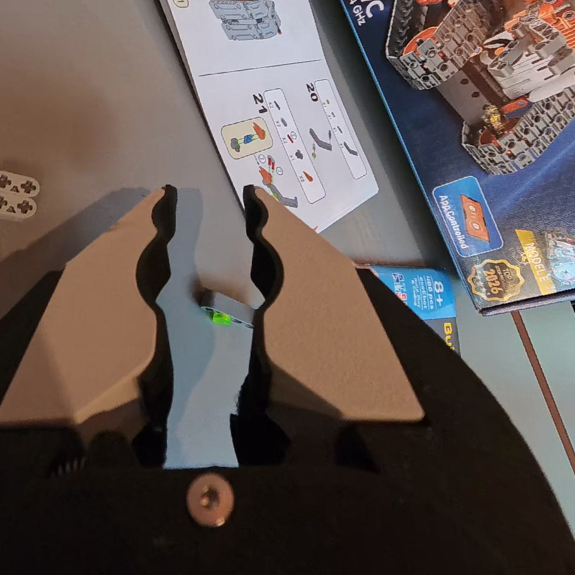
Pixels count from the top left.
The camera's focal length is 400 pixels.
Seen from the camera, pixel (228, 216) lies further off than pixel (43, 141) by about six centimetres.
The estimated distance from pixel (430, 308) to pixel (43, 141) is twenty-seven centimetres.
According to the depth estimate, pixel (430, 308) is thirty-one centimetres from the camera.
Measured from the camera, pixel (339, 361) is eight centimetres away.
